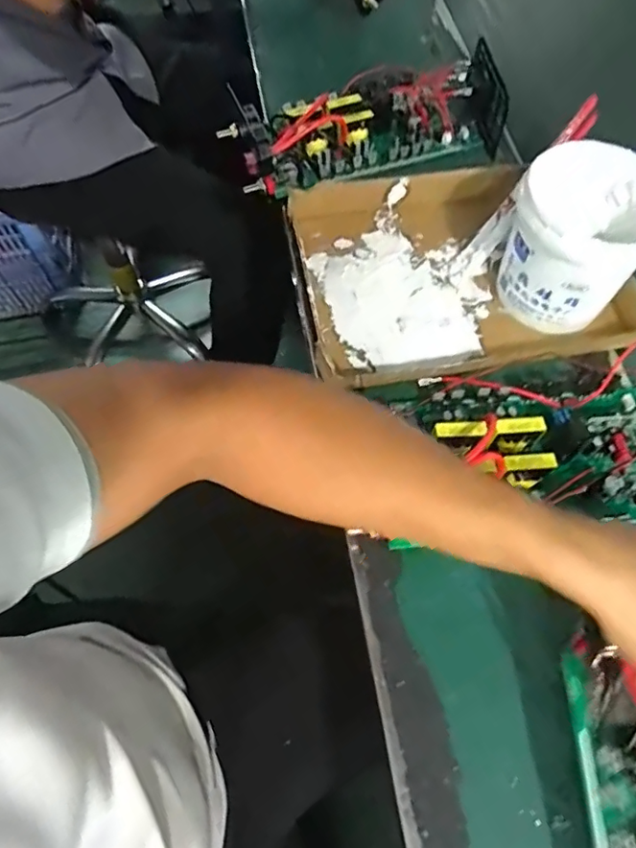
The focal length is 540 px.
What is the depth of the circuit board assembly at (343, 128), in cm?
61.0
